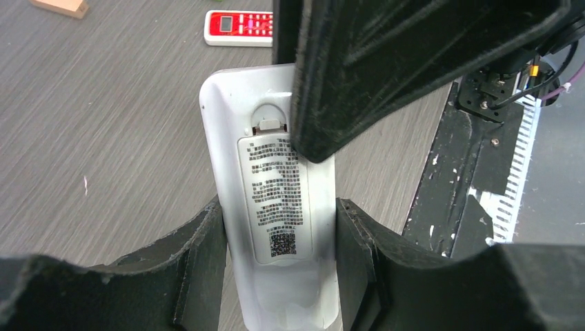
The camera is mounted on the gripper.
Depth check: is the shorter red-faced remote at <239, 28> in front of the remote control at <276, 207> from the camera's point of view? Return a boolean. false
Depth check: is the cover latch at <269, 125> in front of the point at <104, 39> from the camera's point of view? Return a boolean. true
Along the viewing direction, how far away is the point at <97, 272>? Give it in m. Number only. 0.041
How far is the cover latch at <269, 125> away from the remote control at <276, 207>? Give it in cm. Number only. 3.3
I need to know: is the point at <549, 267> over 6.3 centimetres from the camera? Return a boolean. false
